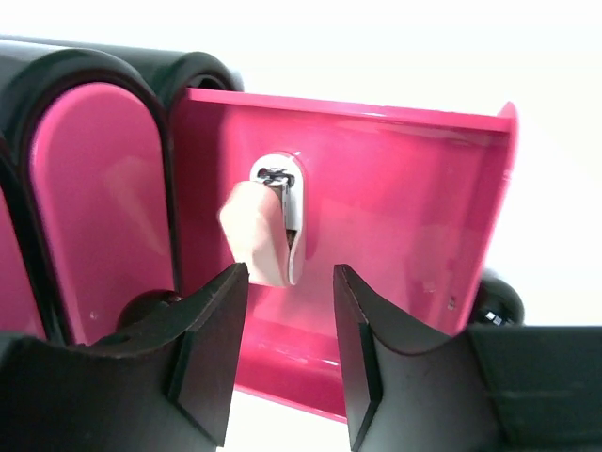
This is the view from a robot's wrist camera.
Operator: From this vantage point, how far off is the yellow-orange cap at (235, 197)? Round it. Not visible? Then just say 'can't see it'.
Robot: can't see it
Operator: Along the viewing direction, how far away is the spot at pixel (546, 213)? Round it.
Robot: about 16 cm
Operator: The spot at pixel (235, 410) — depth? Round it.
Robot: about 30 cm
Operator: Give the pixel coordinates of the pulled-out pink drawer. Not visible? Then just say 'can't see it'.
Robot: (404, 179)
